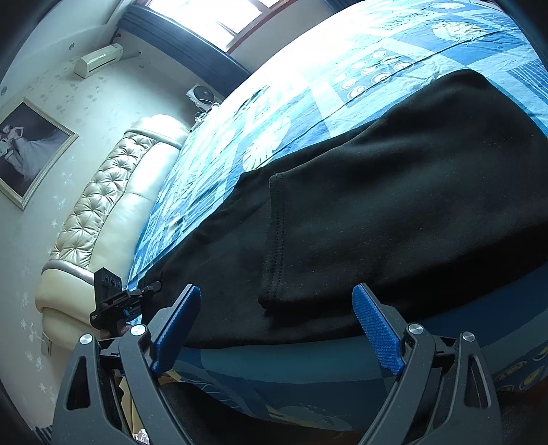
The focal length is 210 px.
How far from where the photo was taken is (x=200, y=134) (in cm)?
131.7

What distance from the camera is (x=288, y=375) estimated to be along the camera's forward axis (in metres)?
0.141

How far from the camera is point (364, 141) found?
0.510ft

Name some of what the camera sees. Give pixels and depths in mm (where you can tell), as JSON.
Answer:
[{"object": "wall air conditioner", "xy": [99, 59]}, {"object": "cream tufted headboard", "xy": [102, 205], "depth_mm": 990}, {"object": "bright window", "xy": [219, 13]}]

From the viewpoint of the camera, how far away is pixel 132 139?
131.9 cm

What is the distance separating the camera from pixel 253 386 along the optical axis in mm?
160

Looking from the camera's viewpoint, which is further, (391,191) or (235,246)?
(235,246)

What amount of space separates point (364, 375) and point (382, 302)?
5.2 cm

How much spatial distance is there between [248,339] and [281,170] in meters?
0.189

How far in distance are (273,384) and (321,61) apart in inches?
25.71

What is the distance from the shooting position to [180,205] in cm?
66.8

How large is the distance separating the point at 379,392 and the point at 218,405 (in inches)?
12.68

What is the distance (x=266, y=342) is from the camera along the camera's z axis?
0.155 m

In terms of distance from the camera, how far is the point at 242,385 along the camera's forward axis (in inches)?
6.71

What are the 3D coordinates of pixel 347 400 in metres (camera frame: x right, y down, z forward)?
(0.048, 0.117, 0.103)

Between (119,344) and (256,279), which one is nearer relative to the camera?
(119,344)

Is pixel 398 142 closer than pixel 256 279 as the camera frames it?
Yes

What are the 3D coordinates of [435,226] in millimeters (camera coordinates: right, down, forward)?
(86, -1, 90)
